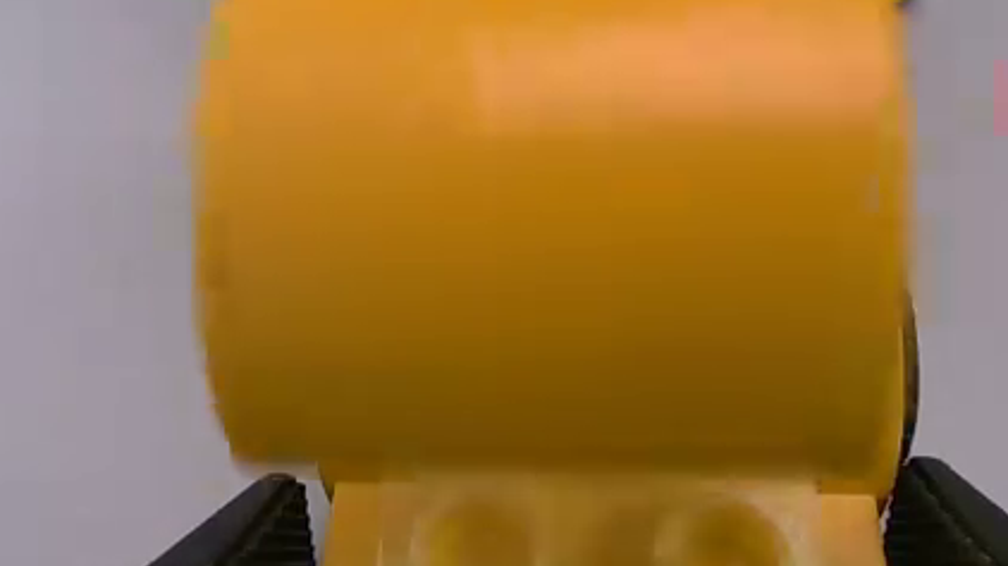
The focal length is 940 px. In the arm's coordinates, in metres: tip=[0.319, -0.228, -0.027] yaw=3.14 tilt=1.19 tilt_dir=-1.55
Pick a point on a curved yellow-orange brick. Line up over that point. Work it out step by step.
Curved yellow-orange brick: pixel (555, 177)
Where the gripper would land: (598, 521)
Error right in the picture ≈ 0.003 m
Error up in the picture ≈ -0.010 m, after correcting for the viewing angle (in raw pixels, the point is above the landing spot)
Picture right, in the arm's axes = (cos(yaw), sin(yaw)) = (cos(3.14), sin(3.14)) = (-1.000, 0.002)
Picture up, in the arm's axes = (-sin(yaw), cos(yaw)) = (-0.002, -1.000)
Move = error right * picture right + error up * picture up = 0.003 * (-1.000, 0.002) + (-0.010) * (-0.002, -1.000) = (-0.003, 0.010) m
New position = tip + move = (0.319, -0.228) + (-0.003, 0.010) = (0.316, -0.218) m
Length of the move = sqrt((-0.003)^2 + 0.010^2) = 0.010 m
Lined up before moving (within 0.02 m)? 0.010 < 0.02, so yes
